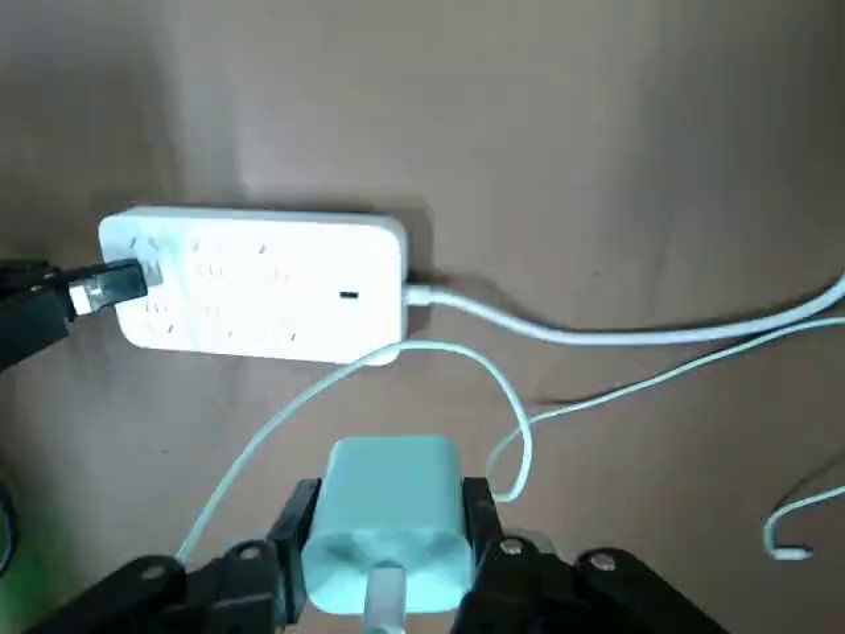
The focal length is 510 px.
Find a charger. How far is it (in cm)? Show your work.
Position in the image: (390, 502)
Edges: (310, 528), (465, 522)
Size in pixels = √((465 - 310)² + (528 - 522)²) = 155 px
Real size ≈ 3.8 cm
Distance = focal length · real size / size in pixels = 510 · 3.8 / 155 = 12.5 cm
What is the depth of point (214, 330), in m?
0.319
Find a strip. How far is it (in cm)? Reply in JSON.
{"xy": [258, 281], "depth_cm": 30.2}
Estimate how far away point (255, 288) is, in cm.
30.4
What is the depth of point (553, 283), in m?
0.314
